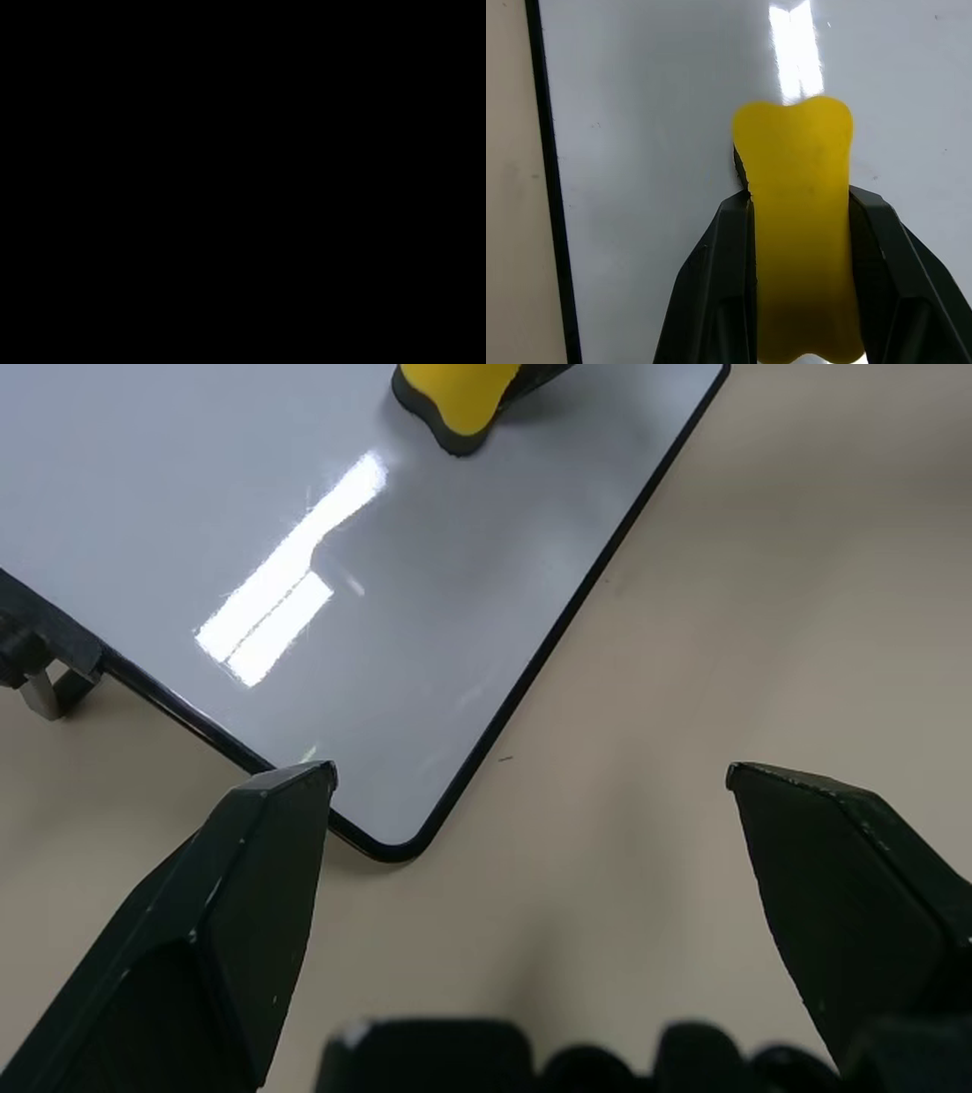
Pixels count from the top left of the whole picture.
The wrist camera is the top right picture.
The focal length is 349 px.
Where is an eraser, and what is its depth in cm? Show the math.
Position in the image: (796, 224)
Edge pixels: (791, 104), (803, 354)
Size in pixels = sqrt((803 - 791)^2 + (354 - 104)^2) = 250 px
Real size ≈ 6.1 cm
Depth = focal length * real size / size in pixels = 349 * 6.1 / 250 = 8.5 cm
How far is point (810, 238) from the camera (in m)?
0.082
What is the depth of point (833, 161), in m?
0.087
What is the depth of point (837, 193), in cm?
8.5
